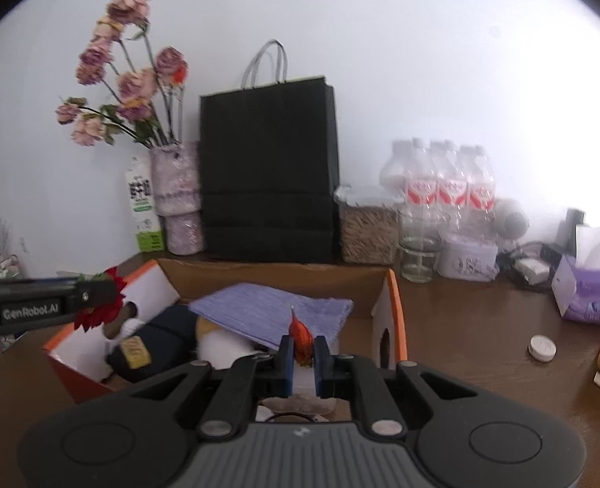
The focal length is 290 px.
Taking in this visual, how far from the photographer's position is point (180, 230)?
0.590 meters

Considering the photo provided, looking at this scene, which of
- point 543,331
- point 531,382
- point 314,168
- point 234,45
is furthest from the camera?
point 234,45

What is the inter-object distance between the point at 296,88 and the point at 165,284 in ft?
1.215

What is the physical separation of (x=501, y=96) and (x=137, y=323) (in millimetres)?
729

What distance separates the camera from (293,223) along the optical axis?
1.678ft

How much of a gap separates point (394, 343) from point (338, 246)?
1.053 feet

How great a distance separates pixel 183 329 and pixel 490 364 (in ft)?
1.146

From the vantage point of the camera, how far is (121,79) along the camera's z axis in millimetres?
381

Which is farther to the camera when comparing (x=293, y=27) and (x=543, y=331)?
(x=293, y=27)

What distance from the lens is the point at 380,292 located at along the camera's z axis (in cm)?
33.6

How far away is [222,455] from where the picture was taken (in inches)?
1.65

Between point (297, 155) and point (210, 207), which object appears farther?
point (210, 207)

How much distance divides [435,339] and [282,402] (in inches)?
7.92

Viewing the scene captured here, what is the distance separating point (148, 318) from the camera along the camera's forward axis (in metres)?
0.341

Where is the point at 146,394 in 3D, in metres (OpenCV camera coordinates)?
(-0.043, 0.040, 0.064)

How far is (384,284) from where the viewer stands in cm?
32.5

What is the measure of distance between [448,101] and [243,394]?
0.596 meters

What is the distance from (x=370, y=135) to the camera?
1.750 ft

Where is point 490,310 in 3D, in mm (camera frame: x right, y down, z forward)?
(276, 89, 345)

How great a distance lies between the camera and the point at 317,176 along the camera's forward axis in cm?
46.9

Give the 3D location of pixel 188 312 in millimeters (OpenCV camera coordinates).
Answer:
(-137, 81, 329)

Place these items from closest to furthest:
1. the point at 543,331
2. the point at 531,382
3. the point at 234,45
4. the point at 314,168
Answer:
the point at 531,382, the point at 543,331, the point at 314,168, the point at 234,45

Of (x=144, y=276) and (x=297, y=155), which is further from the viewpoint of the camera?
(x=297, y=155)
